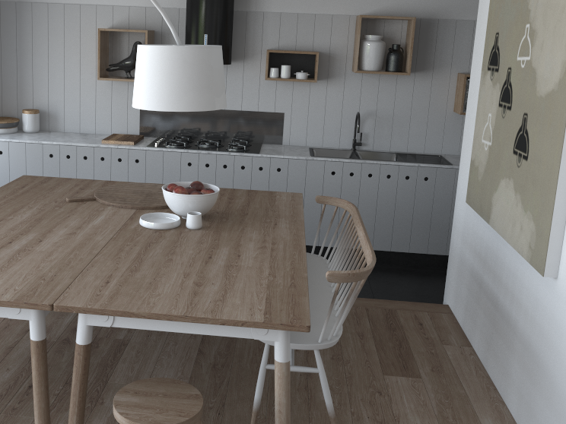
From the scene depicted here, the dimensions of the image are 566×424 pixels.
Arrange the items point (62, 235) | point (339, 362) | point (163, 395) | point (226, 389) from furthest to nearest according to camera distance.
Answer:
point (339, 362), point (226, 389), point (62, 235), point (163, 395)

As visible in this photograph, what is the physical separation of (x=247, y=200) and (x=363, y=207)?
1.91 meters

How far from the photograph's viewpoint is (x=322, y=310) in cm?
330

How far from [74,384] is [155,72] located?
4.43 feet

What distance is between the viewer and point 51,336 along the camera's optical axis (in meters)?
3.79

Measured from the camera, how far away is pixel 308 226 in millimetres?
5827

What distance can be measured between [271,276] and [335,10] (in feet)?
12.2

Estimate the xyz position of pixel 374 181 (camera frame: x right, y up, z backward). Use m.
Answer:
(0.76, 0.26, -5.72)

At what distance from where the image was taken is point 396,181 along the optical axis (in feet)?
18.7

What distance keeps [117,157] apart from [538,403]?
385cm

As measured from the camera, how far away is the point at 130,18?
19.5 ft

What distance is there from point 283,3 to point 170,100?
3.31m

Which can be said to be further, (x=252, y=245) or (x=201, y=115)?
(x=201, y=115)

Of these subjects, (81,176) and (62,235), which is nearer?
(62,235)

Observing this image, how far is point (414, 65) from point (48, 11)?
3.37 meters

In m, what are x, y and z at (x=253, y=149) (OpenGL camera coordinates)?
(-0.26, 0.55, -5.86)

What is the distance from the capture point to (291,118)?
6154mm

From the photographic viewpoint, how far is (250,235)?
340 cm

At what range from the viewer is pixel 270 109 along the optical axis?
20.1ft

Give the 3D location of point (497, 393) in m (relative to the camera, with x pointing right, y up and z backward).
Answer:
(1.09, -0.92, -3.61)

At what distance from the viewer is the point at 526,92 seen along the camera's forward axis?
326cm

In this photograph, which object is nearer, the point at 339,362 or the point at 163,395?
the point at 163,395

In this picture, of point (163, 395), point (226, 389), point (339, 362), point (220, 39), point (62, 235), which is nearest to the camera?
point (163, 395)
